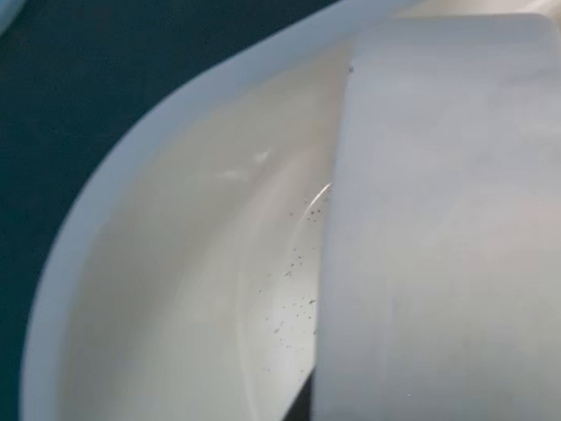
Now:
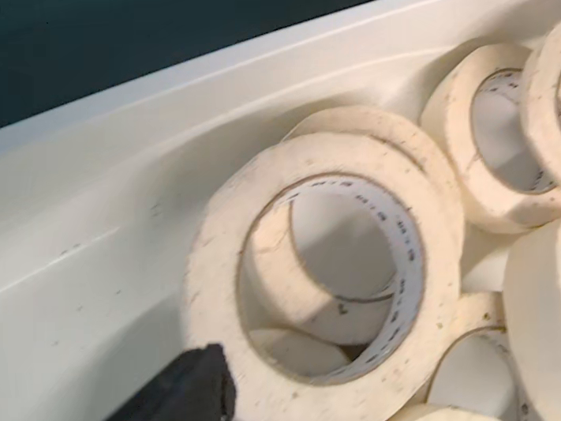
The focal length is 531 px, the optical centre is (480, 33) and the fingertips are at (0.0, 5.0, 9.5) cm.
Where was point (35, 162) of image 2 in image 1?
[442, 9]
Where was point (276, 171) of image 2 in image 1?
out of view
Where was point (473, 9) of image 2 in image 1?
out of view
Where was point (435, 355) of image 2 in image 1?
out of view
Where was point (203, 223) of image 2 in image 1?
out of view
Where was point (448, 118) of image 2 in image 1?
out of view
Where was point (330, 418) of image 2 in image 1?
out of view
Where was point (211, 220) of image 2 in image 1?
out of view
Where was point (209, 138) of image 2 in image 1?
out of view
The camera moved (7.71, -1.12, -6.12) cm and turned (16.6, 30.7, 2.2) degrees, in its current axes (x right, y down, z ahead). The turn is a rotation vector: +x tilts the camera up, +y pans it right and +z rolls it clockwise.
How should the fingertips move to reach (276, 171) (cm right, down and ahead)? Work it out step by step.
In image 1: out of view, so can't triangulate
Depth by eye ≈ 22.1 cm
Right of the camera ≈ -8.5 cm
Down from the camera ≈ 5.3 cm
From the fingertips = (right, down, depth) - fingertips = (-8.5, 5.3, 22.1) - (0.0, 5.0, 9.5) = (-8.5, 0.3, 12.6) cm
Between the fingers? no
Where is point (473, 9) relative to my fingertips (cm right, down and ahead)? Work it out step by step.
In image 1: out of view, so can't triangulate
Depth by eye ≈ 33.0 cm
Right of the camera = (x - centre x) · depth / focal length = (473 - 480) · 33.0 / 531 = -0.4 cm
Down from the camera = (y - centre y) · depth / focal length = (9 - 33) · 33.0 / 531 = -1.5 cm
From the fingertips = (right, down, depth) - fingertips = (-0.4, -1.5, 33.0) - (0.0, 5.0, 9.5) = (-0.4, -6.5, 23.5) cm
Between the fingers? no
